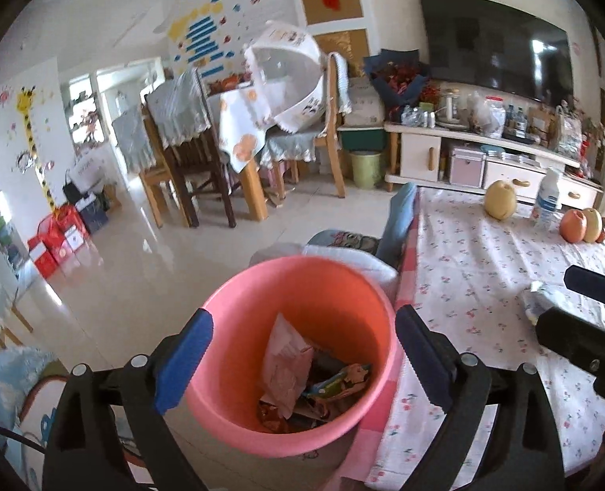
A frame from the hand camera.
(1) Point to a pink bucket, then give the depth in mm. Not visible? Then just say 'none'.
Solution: column 243, row 415, 241 millimetres
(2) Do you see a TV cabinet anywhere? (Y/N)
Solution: Y
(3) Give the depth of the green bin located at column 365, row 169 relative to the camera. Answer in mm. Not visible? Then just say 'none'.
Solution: approximately 1509 millimetres
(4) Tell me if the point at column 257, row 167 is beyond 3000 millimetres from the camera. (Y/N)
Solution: N
